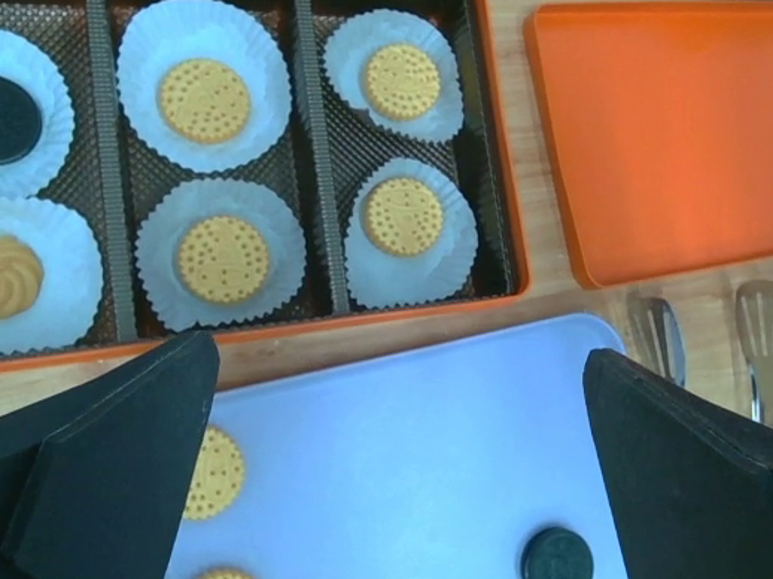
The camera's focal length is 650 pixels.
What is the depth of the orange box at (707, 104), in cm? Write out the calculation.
True span ≈ 20.5 cm
Edge pixels: (688, 3), (738, 260)
Span in the image = √((738 − 688)² + (260 − 3)²) = 262 px
Depth = focal length × true span ÷ span in the image = 650 × 20.5 ÷ 262 = 50.9 cm
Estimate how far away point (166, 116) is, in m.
0.34
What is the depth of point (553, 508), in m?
0.41
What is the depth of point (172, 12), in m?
0.34
